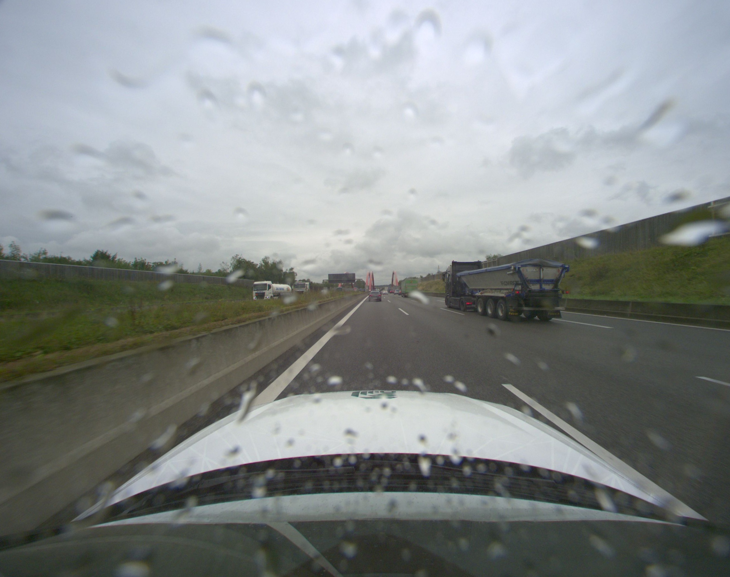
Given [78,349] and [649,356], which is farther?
[649,356]

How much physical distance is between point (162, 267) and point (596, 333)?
53.9m

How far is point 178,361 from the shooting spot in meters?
3.30

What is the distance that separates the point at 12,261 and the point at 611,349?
44001mm

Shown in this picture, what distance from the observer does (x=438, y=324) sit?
11.8 meters

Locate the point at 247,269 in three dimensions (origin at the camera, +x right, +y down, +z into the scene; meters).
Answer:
(-35.51, -4.98, 78.85)

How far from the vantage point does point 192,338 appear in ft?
12.1

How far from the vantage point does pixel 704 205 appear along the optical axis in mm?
18820

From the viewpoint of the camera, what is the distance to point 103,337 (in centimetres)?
408

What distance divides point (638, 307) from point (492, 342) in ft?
41.9

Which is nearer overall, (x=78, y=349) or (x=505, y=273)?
(x=78, y=349)

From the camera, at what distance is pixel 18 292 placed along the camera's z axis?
2218cm

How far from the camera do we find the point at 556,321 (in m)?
12.6

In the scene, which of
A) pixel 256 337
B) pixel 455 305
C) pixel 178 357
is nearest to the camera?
pixel 178 357

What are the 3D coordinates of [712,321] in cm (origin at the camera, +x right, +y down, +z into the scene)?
(1425, 144, 1135)

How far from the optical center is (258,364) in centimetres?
512

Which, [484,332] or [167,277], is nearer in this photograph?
[484,332]

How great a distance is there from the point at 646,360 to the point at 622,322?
9.32m

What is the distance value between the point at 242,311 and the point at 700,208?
29689 mm

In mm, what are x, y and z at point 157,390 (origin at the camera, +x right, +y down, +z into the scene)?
(-2273, 1091, 2912)

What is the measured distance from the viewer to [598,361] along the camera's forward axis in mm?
5644

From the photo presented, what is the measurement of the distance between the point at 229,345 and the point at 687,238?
98.7 feet

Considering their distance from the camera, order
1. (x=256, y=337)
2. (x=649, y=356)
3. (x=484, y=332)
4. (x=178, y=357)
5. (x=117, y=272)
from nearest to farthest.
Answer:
1. (x=178, y=357)
2. (x=256, y=337)
3. (x=649, y=356)
4. (x=484, y=332)
5. (x=117, y=272)
